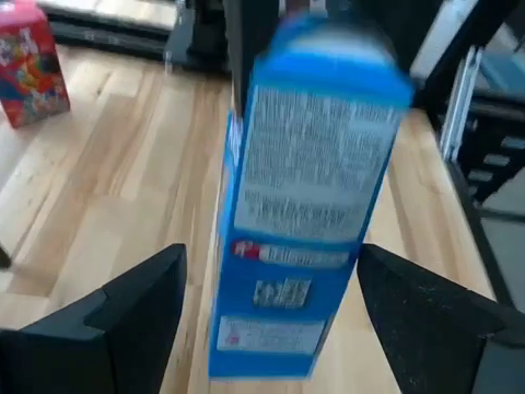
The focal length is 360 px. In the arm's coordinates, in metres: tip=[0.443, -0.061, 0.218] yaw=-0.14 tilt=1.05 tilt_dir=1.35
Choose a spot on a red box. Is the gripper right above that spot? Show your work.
Red box: pixel (8, 29)
Going straight down, the gripper lands at: (277, 261)
Offset right in the image ≈ -0.231 m
Offset up in the image ≈ 0.293 m
Image right, in the arm's axes = (cos(yaw), sin(yaw)) = (cos(-0.14), sin(-0.14)) = (0.990, -0.140)
Image up, in the arm's axes = (-sin(yaw), cos(yaw)) = (0.140, 0.990)
Move = offset right × image right + offset up × image up = -0.231 × (0.990, -0.140) + 0.293 × (0.140, 0.990) = (-0.188, 0.322) m
New position = tip + move = (0.443, -0.061) + (-0.188, 0.322) = (0.255, 0.261) m
Length of the move = √((-0.188)² + 0.322²) = 0.373 m
Lined up (within 0.02 m)? 0.373 ≥ 0.02, so no
